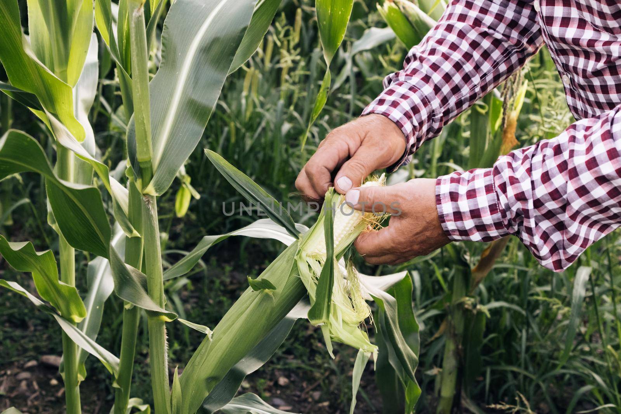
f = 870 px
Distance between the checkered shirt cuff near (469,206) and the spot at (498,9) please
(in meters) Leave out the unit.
0.308

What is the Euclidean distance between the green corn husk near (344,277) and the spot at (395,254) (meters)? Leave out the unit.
0.064

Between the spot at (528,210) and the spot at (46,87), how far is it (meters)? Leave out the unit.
0.525

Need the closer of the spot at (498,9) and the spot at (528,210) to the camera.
spot at (528,210)

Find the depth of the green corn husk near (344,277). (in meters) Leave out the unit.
0.978

